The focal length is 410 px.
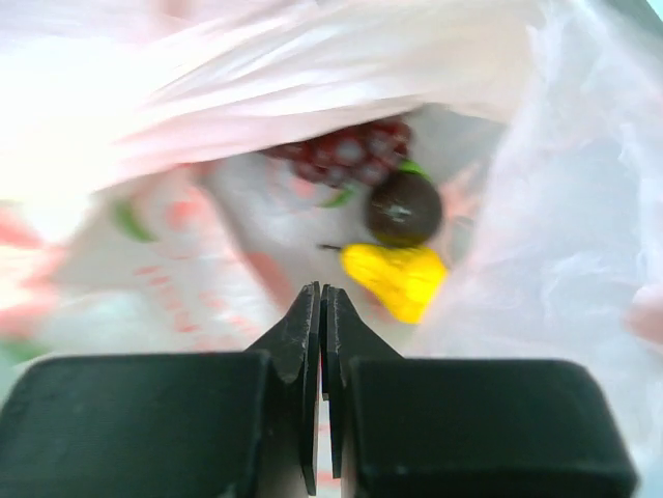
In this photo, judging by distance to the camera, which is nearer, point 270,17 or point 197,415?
point 197,415

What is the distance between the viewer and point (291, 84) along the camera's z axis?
0.223 m

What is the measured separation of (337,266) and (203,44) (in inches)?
8.37

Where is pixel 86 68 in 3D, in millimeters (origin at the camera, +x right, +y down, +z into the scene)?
(-120, -87, 196)

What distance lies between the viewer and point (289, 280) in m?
0.354

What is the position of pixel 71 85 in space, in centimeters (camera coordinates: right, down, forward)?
(-12.7, -7.9, 19.6)

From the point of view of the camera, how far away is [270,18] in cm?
20.3

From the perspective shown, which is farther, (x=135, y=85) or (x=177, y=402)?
(x=135, y=85)

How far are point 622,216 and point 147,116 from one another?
41.0 cm

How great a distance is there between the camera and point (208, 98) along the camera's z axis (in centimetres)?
21.2

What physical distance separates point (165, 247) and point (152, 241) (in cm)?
1.1

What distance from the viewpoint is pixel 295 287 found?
1.169 ft

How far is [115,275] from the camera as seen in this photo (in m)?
0.324

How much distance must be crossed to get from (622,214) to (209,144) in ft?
1.240

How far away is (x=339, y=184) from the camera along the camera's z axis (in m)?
0.330

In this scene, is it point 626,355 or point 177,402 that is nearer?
point 177,402

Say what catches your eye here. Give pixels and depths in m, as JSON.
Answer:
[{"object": "yellow fruit", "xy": [399, 278], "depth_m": 0.337}, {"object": "dark round fruit", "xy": [404, 208], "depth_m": 0.323}]

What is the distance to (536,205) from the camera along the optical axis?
36.3cm
